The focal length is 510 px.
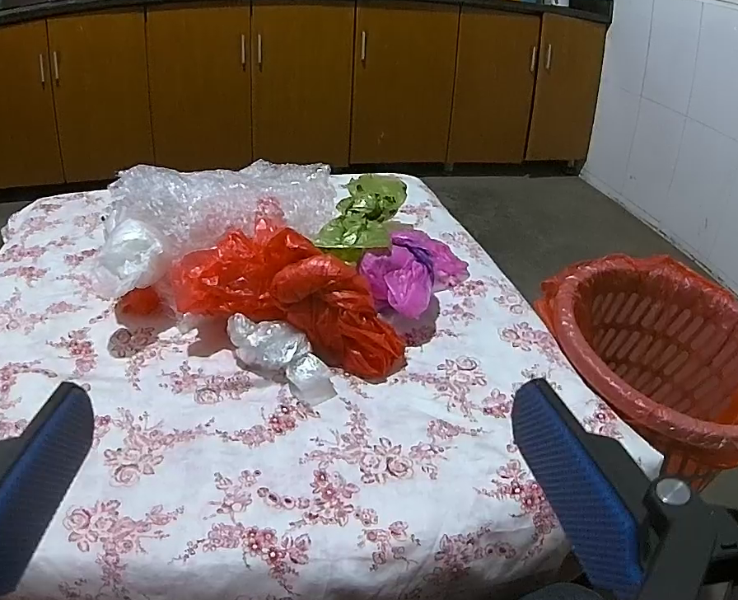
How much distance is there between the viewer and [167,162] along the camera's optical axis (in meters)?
1.73

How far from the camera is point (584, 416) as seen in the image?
13.55 inches

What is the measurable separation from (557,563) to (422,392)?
6.35 inches

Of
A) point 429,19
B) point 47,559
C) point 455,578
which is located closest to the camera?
point 47,559

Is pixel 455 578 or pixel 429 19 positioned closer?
pixel 455 578

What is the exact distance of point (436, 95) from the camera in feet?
6.10

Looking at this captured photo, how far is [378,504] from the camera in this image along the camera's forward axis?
0.27m

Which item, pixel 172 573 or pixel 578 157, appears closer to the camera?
pixel 172 573

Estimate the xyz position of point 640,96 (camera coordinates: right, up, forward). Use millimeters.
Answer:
(1158, 799, 1767)

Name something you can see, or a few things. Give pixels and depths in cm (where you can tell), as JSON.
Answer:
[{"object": "purple bag", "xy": [407, 269], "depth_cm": 42.1}, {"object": "floral tablecloth", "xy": [226, 476], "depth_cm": 28.0}, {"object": "small crumpled clear wrapper", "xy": [276, 352]}, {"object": "white bag", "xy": [131, 248], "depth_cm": 36.6}, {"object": "green bag", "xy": [367, 211], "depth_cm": 46.4}, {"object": "red bag", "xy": [310, 294], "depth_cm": 36.3}]

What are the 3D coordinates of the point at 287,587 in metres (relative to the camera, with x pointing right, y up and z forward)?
(-0.038, -0.153, 0.234)

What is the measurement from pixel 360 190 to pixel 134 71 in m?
1.45

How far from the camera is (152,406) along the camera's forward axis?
0.32m

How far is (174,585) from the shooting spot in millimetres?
222

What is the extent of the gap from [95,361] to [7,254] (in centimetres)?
24.6

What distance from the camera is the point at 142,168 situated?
15.64 inches

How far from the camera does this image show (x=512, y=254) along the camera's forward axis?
1.59m

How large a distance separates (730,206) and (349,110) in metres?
1.48
